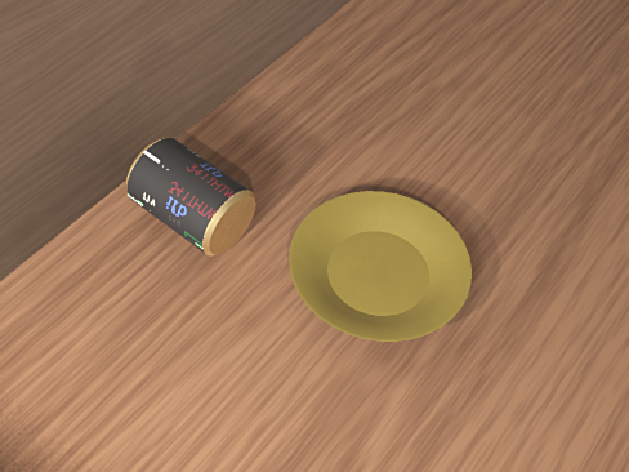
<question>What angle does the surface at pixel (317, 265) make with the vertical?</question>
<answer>approximately 65 degrees</answer>
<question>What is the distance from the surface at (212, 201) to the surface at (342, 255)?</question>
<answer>approximately 145mm</answer>
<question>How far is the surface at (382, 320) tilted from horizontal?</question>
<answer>approximately 23 degrees</answer>
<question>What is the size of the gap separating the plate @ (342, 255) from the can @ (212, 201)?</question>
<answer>approximately 45mm</answer>
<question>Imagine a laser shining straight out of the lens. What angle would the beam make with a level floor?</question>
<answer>approximately 52 degrees</answer>
